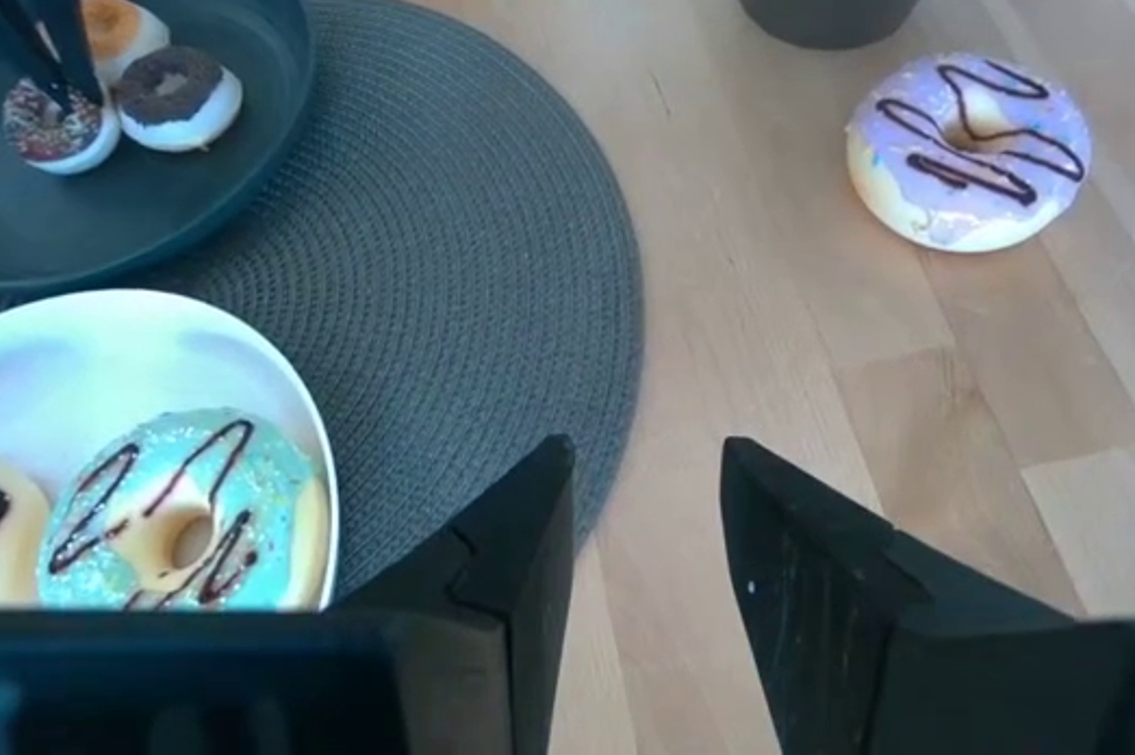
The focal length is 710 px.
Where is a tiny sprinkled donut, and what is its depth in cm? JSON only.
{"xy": [176, 92], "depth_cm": 29.6}
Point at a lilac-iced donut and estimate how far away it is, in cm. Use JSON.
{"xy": [966, 129], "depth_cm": 25.9}
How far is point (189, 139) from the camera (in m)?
0.293
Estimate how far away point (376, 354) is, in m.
0.264
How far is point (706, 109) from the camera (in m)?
0.305
